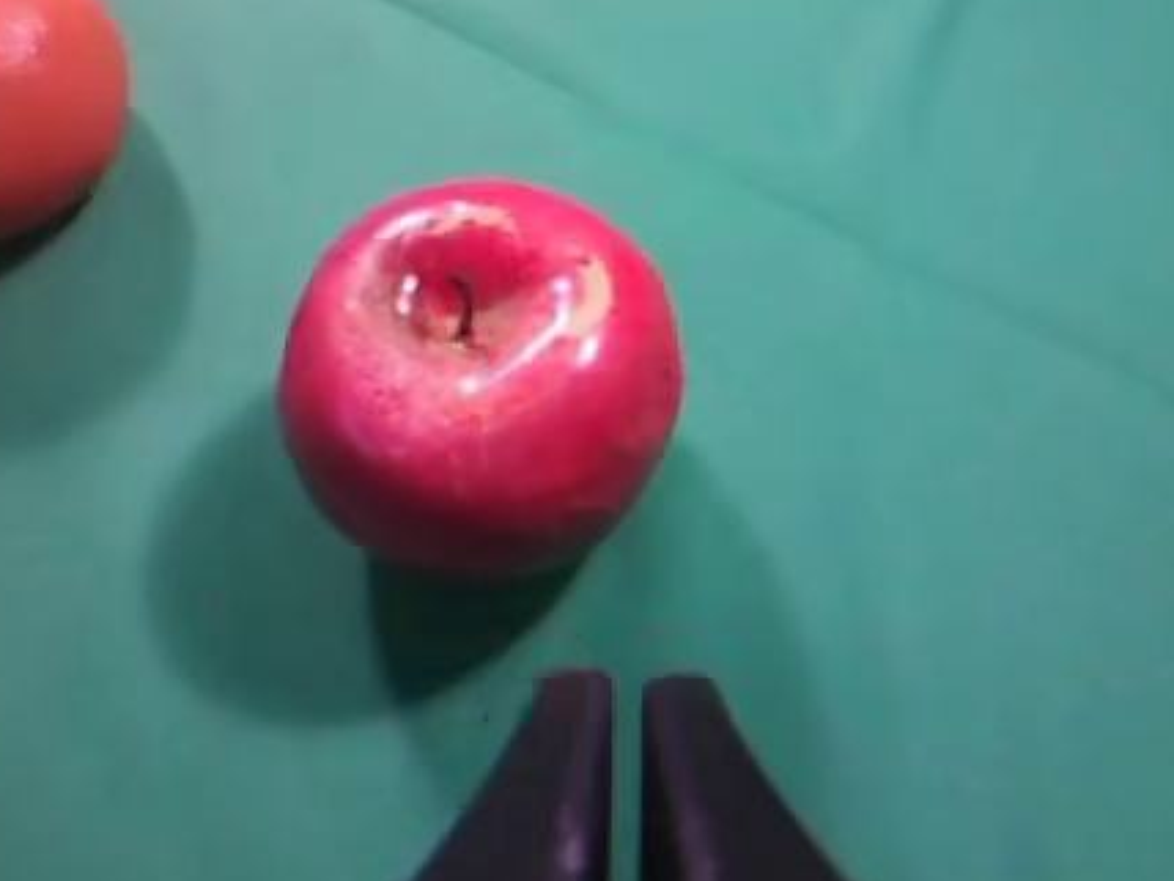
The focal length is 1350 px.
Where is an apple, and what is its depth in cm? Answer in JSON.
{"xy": [484, 347], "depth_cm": 24.2}
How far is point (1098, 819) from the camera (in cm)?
27.5
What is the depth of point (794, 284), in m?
0.321
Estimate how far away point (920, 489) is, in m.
0.301
